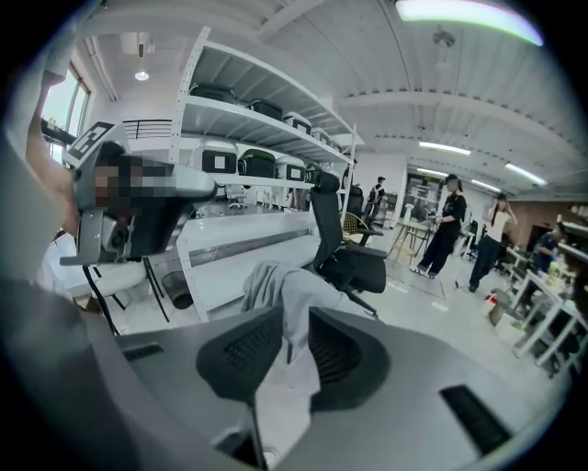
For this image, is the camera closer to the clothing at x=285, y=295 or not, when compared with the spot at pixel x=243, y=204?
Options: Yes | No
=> Yes
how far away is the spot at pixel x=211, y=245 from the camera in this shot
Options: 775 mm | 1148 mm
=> 775 mm
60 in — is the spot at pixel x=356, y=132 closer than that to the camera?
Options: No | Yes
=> No
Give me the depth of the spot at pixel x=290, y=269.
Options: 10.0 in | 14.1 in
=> 10.0 in
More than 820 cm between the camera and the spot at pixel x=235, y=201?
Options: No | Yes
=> No
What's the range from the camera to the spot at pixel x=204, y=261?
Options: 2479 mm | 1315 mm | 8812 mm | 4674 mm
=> 1315 mm
